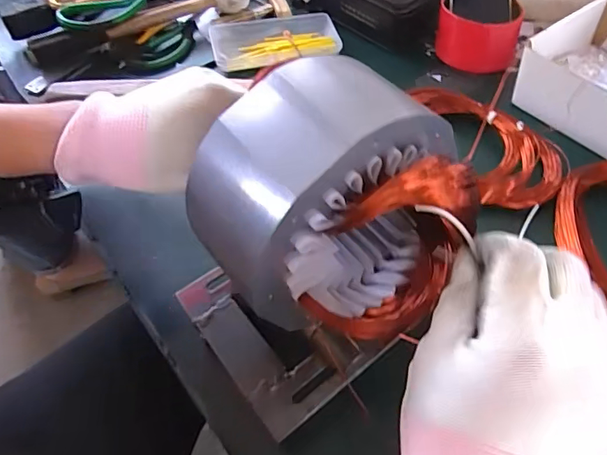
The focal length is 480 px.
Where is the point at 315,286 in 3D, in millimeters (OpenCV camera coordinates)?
(9, 32, 280)

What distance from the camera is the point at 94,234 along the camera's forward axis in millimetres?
469

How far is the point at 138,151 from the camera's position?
1.036 ft

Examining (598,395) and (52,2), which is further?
(52,2)

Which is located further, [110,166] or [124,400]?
[124,400]

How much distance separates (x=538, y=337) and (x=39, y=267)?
1316 mm

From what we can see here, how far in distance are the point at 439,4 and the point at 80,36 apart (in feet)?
1.443

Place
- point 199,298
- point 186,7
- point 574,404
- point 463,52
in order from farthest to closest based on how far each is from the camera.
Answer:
1. point 186,7
2. point 463,52
3. point 199,298
4. point 574,404

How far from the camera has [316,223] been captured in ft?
0.794

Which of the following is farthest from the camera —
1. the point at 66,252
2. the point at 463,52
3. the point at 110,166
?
the point at 66,252

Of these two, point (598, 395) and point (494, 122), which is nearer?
point (598, 395)

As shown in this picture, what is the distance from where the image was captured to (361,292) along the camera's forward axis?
0.311m

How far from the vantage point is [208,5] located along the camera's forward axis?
26.08 inches

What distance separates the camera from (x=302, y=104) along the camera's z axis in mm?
265

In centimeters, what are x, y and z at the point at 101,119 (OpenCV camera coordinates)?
(-12.0, -6.8, 31.4)

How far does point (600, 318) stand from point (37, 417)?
0.565m

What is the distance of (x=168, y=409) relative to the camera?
597 millimetres

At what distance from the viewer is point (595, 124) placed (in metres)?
0.448

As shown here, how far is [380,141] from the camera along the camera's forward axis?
0.766ft

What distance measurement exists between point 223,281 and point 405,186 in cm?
19.8

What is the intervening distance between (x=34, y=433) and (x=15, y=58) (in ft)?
1.479

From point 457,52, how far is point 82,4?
1.557ft

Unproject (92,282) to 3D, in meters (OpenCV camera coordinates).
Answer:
(-0.517, 0.127, 1.367)
